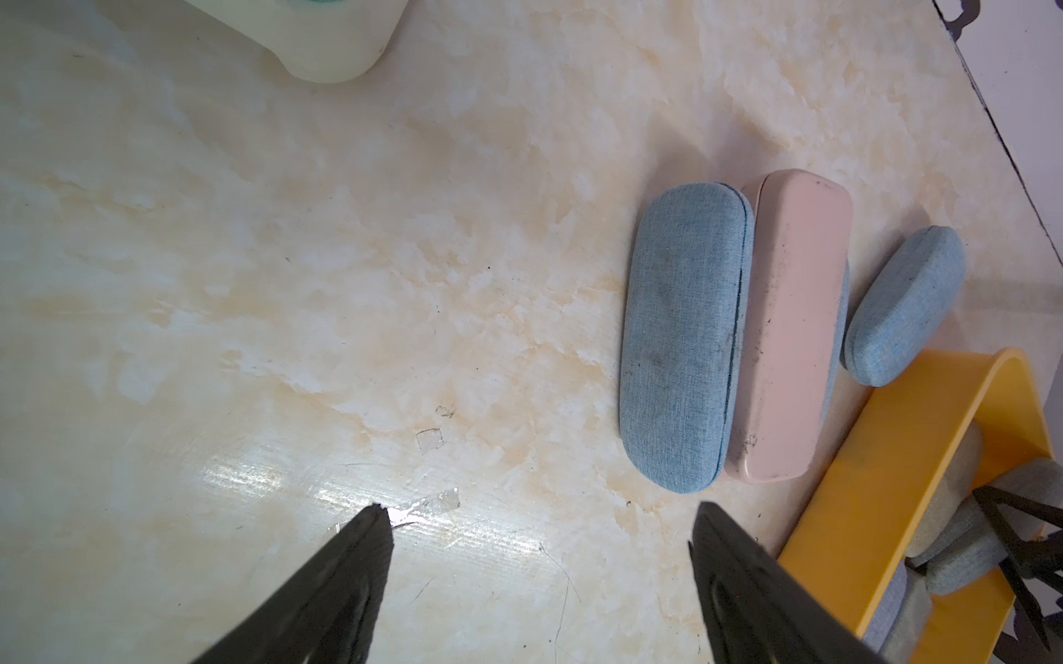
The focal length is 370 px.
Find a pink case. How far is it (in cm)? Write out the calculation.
Location: (793, 321)
Edge pixels: (781, 480), (799, 170)
Span in the image = sqrt((799 - 781)^2 + (480 - 170)^2) = 311 px
Actual span: about 15.7 cm
Distance from the camera = focal length * actual span / span in the image = 370 * 15.7 / 311 = 18.7 cm
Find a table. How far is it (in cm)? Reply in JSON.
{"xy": [288, 288], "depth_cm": 15.9}
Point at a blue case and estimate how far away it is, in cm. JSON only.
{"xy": [684, 345], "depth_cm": 19.0}
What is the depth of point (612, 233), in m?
0.218
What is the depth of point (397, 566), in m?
0.190
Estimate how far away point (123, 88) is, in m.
0.133
